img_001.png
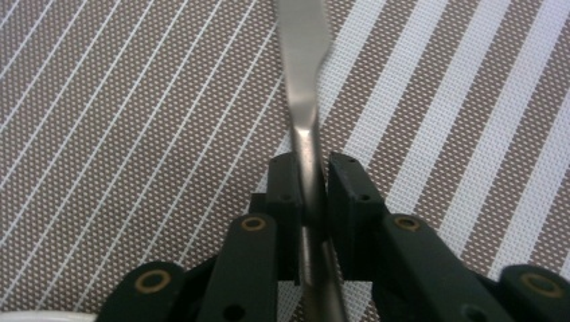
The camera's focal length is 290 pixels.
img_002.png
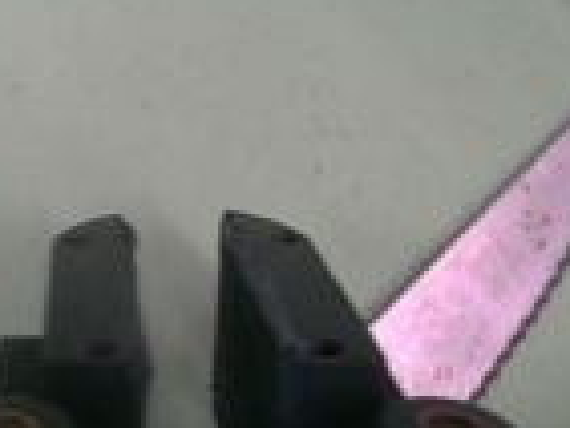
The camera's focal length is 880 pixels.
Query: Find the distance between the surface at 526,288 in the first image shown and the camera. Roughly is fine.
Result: 53 millimetres
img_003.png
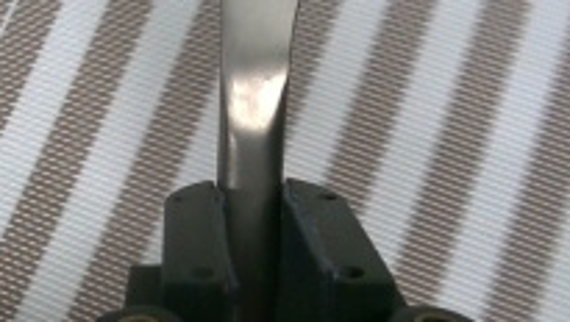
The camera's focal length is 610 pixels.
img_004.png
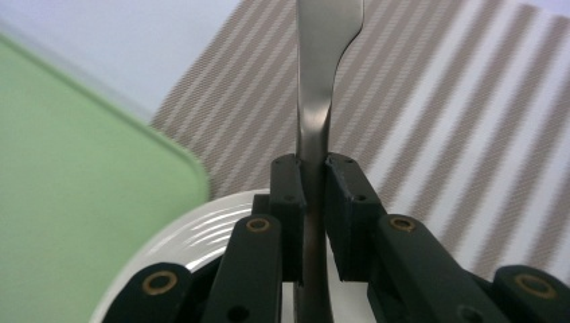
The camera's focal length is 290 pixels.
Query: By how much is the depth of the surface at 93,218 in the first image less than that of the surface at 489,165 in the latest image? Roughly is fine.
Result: 71 millimetres
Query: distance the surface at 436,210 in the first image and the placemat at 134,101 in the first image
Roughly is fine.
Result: 122 millimetres
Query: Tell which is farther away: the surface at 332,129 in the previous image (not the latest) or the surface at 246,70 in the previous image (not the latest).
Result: the surface at 332,129 in the previous image (not the latest)
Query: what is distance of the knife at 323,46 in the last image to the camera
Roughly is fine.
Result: 97 millimetres
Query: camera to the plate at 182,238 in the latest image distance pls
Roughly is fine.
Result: 161 millimetres
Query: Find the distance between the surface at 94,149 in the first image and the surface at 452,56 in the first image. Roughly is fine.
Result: 145 millimetres
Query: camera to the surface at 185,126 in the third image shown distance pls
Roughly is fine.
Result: 147 millimetres
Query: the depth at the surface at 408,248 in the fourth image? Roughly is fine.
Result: 61 millimetres
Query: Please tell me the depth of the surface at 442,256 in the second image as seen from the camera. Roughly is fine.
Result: 128 millimetres
